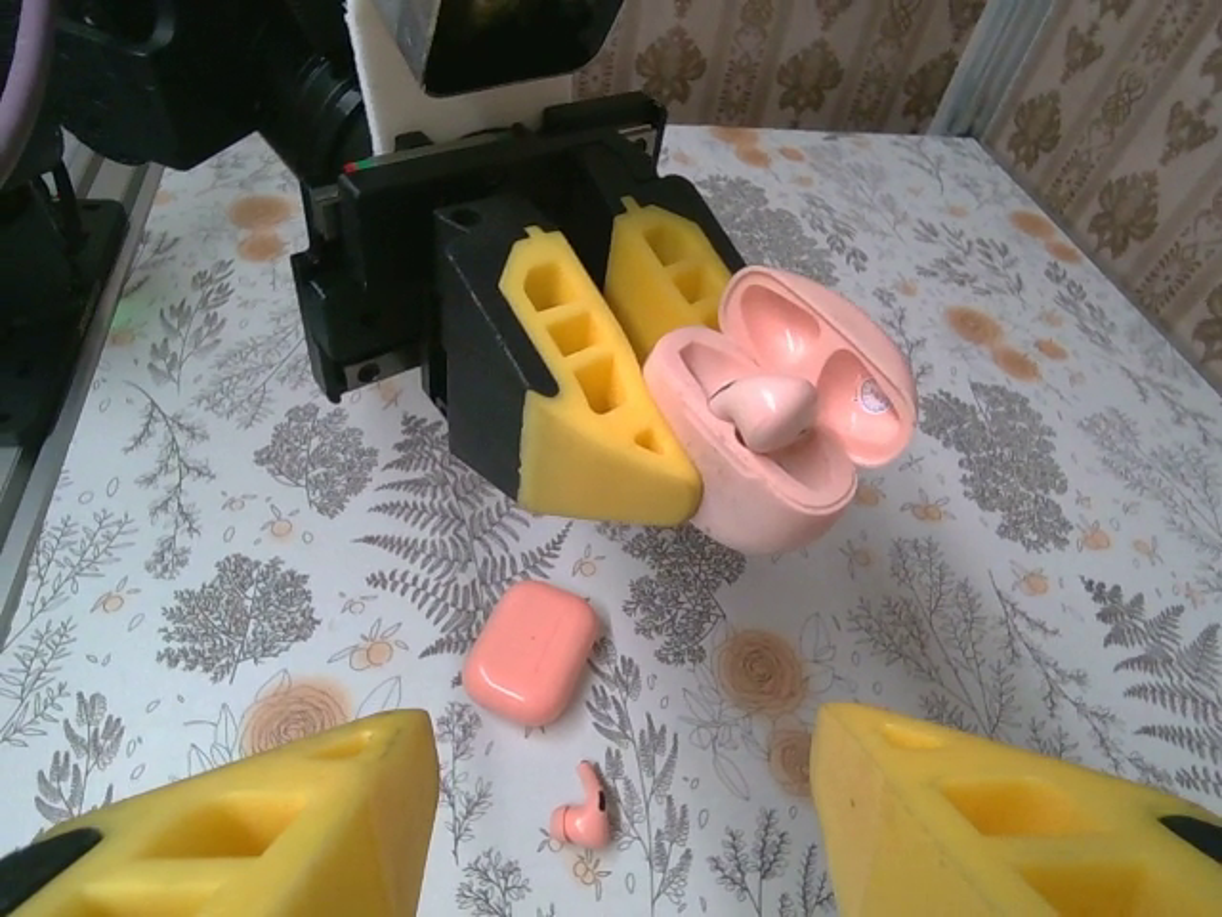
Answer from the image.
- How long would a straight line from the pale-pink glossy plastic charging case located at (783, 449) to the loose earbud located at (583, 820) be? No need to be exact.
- About 192 millimetres.
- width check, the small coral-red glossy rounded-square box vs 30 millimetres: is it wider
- Yes.
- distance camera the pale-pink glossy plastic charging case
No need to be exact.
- About 139 millimetres.
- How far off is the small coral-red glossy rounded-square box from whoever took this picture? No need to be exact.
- About 301 millimetres.
